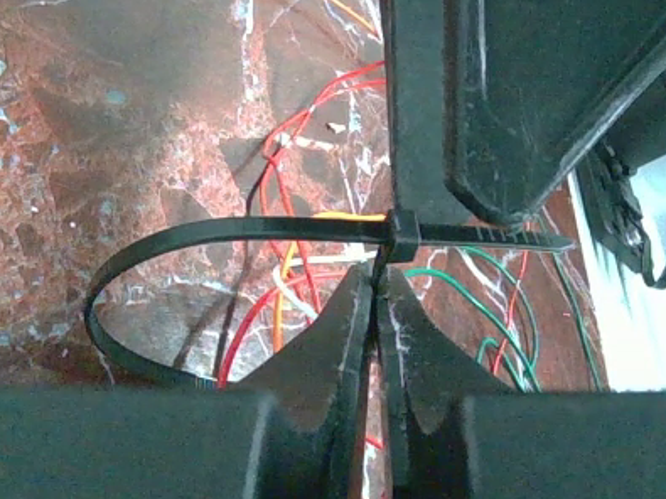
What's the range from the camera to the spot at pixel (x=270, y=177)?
approximately 0.202 metres
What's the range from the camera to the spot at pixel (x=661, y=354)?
approximately 0.388 metres
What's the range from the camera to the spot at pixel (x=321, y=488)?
approximately 0.052 metres
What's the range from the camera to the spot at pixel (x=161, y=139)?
approximately 0.177 metres
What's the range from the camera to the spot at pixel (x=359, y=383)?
approximately 0.084 metres
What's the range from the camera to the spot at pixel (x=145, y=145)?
approximately 0.173 metres
